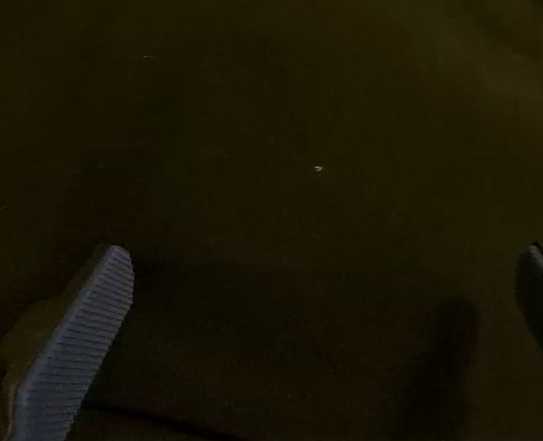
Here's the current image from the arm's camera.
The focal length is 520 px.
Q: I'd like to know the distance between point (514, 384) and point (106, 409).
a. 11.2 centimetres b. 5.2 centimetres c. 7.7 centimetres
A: a.
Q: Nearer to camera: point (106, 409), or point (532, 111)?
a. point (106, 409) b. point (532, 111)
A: a.
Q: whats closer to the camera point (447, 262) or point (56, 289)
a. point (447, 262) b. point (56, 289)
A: b.
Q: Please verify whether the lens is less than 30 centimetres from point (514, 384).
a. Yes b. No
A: a.
